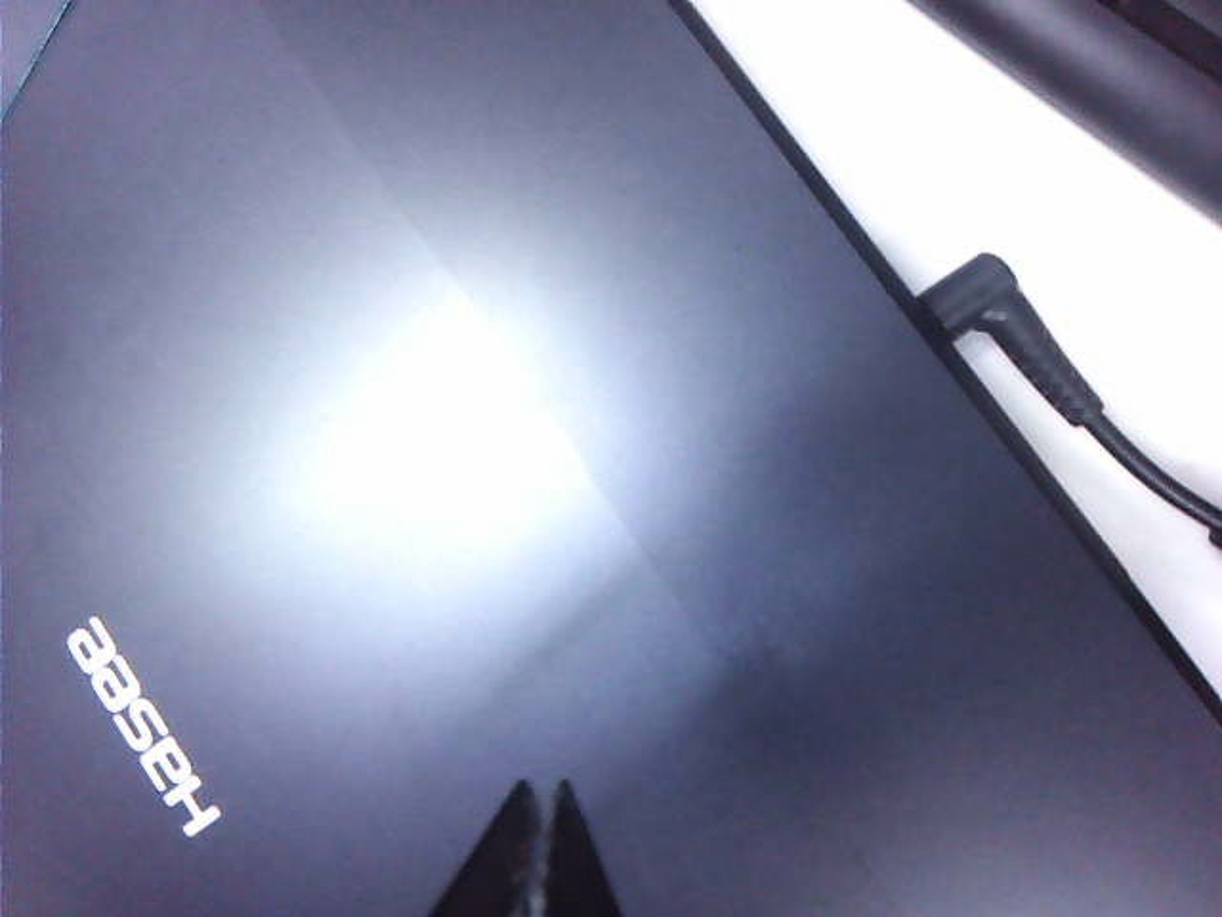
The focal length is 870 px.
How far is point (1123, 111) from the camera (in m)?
0.162
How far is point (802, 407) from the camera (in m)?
0.157
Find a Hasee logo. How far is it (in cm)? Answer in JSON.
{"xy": [142, 726], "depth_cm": 18.0}
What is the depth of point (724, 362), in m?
0.160
